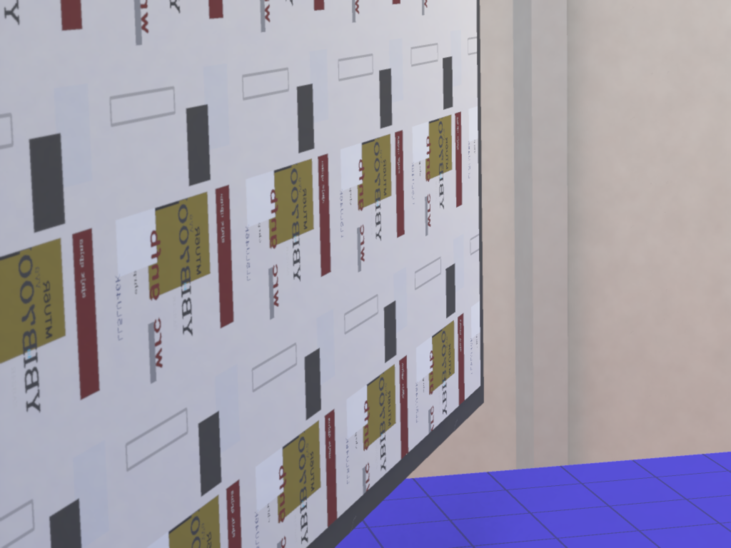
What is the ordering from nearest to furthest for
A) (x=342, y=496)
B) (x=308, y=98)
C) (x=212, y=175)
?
(x=212, y=175) → (x=308, y=98) → (x=342, y=496)

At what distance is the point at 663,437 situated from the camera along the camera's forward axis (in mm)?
3046

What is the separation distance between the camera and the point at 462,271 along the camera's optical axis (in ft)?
2.785

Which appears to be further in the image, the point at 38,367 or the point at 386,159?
the point at 386,159

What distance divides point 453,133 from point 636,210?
7.276 feet

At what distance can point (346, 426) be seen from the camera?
0.686 metres

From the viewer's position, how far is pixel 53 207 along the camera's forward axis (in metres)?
0.451

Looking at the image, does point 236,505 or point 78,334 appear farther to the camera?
point 236,505

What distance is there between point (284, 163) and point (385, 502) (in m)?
0.468

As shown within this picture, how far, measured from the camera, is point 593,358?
10.115 ft

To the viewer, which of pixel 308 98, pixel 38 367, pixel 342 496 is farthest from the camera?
pixel 342 496

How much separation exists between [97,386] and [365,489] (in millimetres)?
252

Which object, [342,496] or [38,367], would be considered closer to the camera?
[38,367]

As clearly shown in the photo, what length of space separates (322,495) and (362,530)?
338mm

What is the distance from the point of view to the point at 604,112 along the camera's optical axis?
3002 millimetres

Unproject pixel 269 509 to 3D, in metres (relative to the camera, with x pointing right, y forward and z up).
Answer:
(-0.033, 0.608, -0.081)

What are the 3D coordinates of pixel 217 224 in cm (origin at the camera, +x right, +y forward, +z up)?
(-4.7, 55.5, 1.6)

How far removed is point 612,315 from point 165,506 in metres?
2.576

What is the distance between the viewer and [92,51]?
1.539ft

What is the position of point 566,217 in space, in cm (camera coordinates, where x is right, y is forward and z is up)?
(34.4, 302.0, 9.6)

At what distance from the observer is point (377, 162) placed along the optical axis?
713 mm

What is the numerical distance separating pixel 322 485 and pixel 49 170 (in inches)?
9.66

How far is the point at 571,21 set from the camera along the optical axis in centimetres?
300.4
